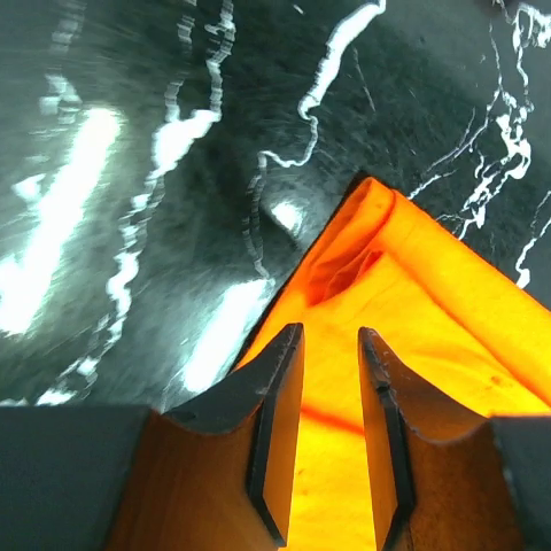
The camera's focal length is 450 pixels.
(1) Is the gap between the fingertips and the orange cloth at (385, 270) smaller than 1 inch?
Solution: no
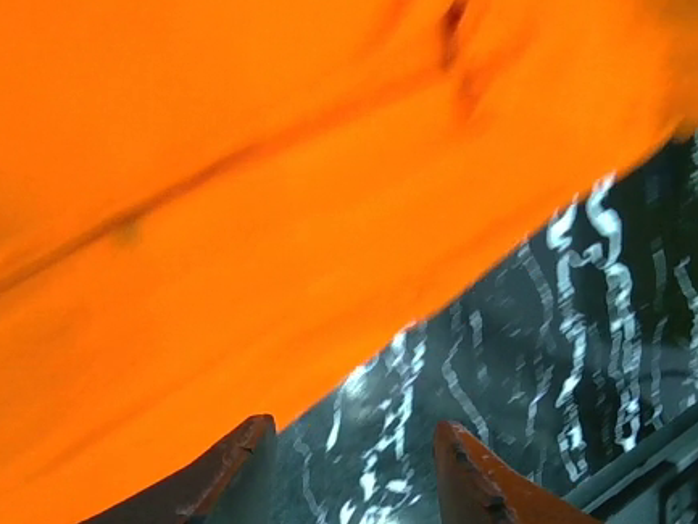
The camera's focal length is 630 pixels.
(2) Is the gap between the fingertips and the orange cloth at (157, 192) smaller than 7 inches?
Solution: yes
